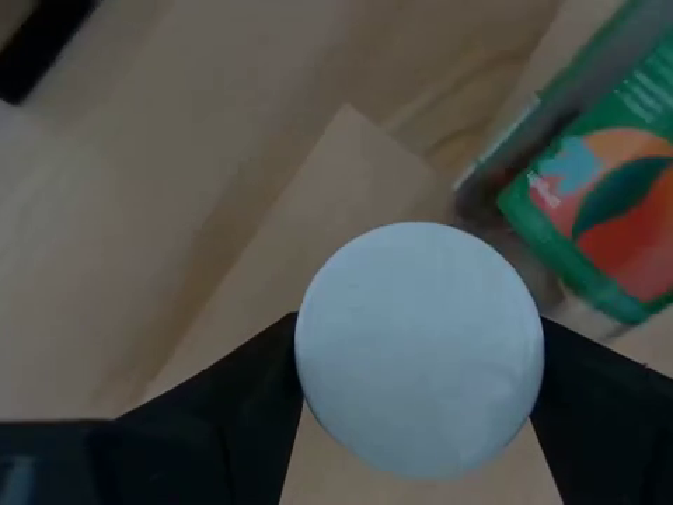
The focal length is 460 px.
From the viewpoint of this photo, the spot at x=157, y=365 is 14 centimeters away.
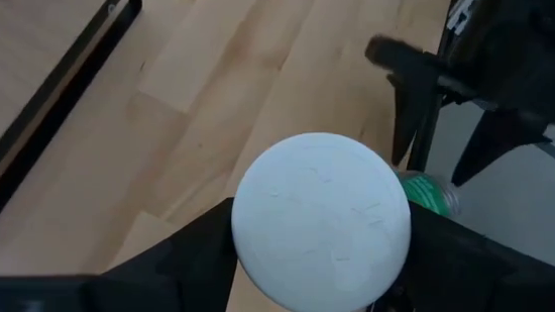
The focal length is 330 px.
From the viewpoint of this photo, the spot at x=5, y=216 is 21 centimeters away.
